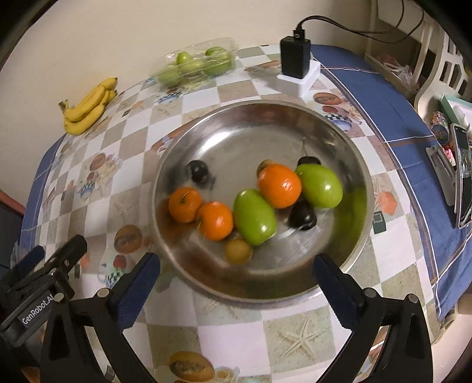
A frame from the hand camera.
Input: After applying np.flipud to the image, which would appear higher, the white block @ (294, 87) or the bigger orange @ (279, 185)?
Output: the bigger orange
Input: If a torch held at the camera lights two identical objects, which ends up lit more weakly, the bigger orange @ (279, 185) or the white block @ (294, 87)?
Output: the white block
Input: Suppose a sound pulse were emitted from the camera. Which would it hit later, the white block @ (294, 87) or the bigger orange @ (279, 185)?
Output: the white block
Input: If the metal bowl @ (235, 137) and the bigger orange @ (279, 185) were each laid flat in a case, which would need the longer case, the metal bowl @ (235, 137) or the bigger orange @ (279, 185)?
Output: the metal bowl
